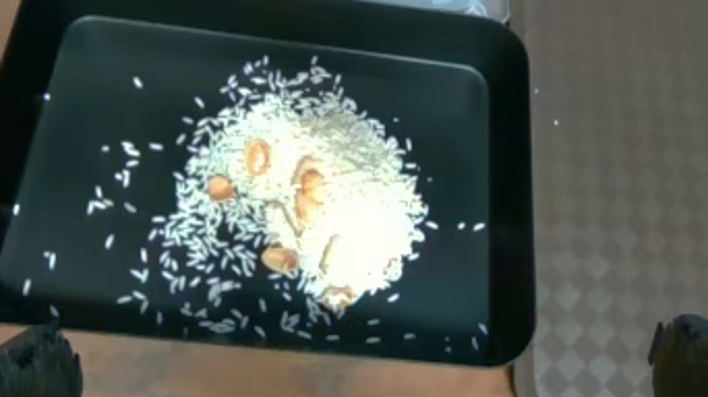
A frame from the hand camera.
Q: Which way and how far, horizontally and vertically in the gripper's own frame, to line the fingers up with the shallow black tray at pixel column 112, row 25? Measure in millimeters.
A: 141 left and 49 down
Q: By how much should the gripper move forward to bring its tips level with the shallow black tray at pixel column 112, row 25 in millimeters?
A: 297
